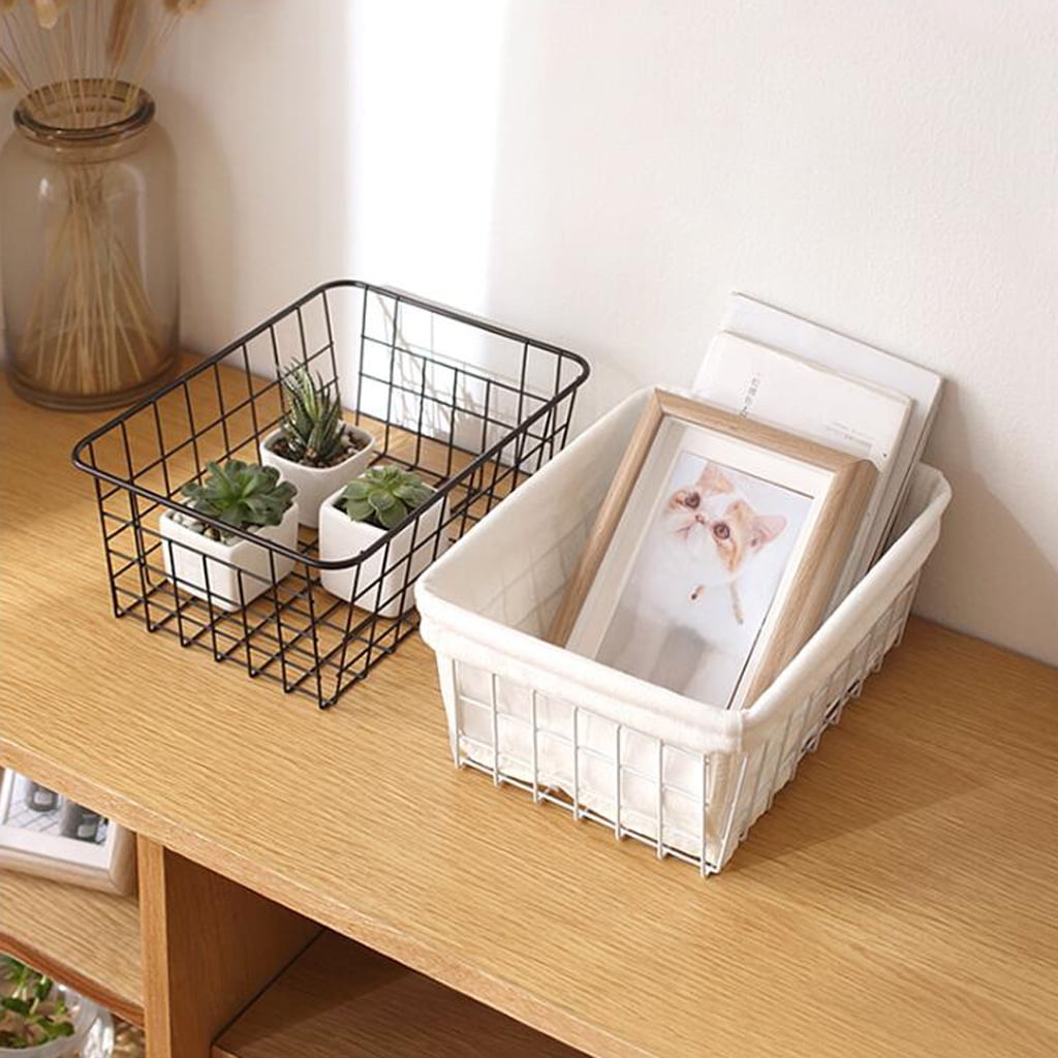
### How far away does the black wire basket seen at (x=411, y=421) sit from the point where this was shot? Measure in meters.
1.83

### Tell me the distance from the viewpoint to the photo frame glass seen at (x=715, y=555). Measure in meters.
1.57

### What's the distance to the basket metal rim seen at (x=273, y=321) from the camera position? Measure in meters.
1.72

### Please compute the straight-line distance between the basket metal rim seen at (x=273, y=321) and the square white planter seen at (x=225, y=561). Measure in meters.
0.20

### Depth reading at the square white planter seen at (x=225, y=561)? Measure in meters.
1.60

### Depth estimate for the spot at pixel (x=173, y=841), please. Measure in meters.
1.48

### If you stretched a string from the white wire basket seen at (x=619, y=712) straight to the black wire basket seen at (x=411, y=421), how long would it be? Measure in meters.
0.46

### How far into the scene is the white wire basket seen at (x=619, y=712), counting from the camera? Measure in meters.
1.42

